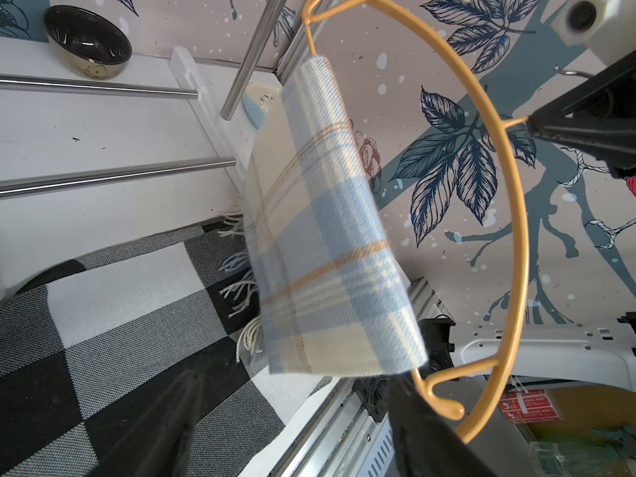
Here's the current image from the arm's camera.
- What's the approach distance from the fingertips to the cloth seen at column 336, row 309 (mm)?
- 112 millimeters
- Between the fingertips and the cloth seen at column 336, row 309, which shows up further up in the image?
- the cloth seen at column 336, row 309
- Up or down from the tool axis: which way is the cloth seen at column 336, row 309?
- down
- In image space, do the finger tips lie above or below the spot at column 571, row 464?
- above
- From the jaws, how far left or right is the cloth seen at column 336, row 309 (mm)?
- 34 millimeters right
